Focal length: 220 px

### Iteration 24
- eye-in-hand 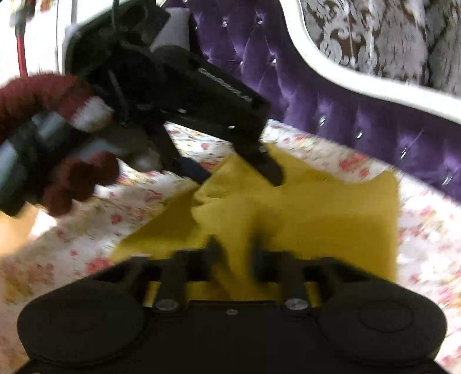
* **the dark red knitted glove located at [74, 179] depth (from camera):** 100 millimetres

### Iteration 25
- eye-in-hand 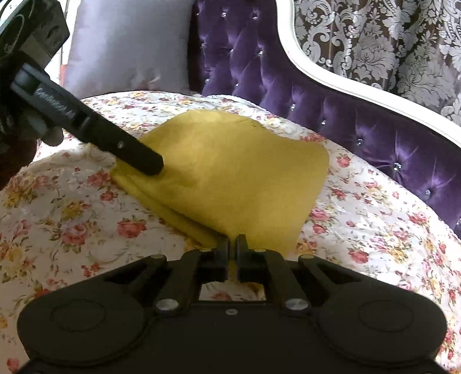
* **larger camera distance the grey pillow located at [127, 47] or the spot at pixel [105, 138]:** the grey pillow located at [127, 47]
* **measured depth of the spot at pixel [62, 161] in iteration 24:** 95 millimetres
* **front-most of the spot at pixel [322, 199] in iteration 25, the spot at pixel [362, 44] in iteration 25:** the spot at pixel [322, 199] in iteration 25
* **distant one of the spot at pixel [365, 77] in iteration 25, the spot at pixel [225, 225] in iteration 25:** the spot at pixel [365, 77] in iteration 25
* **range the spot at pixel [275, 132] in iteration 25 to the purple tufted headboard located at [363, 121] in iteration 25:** 192 millimetres
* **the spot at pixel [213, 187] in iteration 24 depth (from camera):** 193 millimetres
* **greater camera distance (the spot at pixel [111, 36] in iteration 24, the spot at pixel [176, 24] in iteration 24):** the spot at pixel [176, 24] in iteration 24
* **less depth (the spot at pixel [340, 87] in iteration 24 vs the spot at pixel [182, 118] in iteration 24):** the spot at pixel [182, 118] in iteration 24
